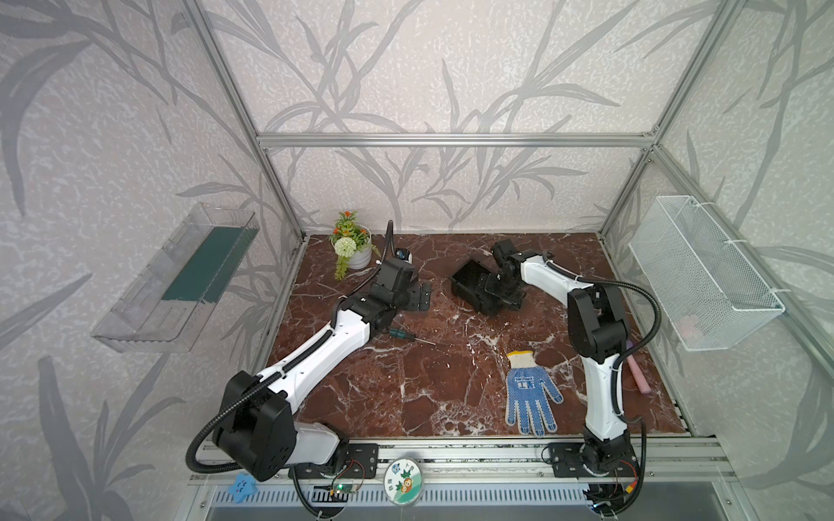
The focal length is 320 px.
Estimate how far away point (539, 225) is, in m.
1.271
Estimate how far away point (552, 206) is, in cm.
120.2
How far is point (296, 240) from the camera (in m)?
1.264
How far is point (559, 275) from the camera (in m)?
0.657
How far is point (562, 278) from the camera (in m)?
0.648
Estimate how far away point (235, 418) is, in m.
0.422
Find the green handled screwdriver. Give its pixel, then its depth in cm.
(398, 332), 94.3 cm
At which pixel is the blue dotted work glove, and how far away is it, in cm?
(528, 385), 86.3 cm
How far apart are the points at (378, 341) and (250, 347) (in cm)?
39.1
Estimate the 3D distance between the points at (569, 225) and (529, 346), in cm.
57.4
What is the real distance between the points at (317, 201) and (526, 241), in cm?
78.8
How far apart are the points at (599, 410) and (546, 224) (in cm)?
78.1
